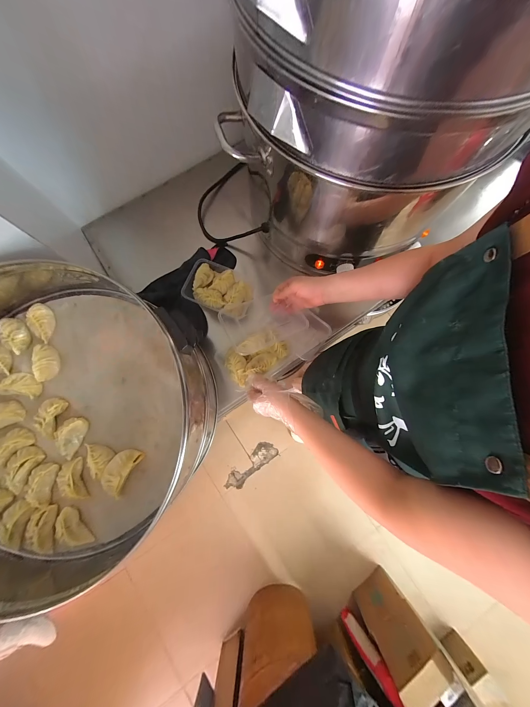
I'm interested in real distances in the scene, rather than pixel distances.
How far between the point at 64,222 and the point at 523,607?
101.0cm

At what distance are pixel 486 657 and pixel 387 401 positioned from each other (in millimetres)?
1849

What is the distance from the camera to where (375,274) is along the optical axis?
423 mm

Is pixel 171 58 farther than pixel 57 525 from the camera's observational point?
Yes

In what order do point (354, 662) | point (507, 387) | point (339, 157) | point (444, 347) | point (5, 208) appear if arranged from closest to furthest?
1. point (507, 387)
2. point (444, 347)
3. point (339, 157)
4. point (5, 208)
5. point (354, 662)

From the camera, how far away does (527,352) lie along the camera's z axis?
6.83 inches

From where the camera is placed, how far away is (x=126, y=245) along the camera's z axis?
640mm

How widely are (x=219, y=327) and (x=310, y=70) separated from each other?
0.50 meters

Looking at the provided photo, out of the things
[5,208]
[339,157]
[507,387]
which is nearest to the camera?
[507,387]

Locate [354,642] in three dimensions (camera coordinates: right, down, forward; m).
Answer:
(0.421, 1.365, 1.063)

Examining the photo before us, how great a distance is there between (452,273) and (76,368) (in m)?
0.62

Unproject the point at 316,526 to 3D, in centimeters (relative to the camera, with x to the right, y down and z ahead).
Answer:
(29.2, 99.2, 128.7)

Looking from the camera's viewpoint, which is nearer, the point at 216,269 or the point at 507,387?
the point at 507,387

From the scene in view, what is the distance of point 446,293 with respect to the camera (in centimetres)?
24.6

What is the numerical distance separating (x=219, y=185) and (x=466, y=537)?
87.9 cm

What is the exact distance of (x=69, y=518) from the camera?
39.3cm

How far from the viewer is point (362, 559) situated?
4.131 ft

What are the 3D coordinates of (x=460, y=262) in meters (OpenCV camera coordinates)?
(0.209, -0.097, 0.241)

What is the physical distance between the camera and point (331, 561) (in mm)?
1251

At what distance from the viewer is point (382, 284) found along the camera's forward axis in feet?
1.40

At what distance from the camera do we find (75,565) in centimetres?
39.9

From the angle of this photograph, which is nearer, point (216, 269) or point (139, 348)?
point (139, 348)

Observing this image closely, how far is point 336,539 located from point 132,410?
1.45m
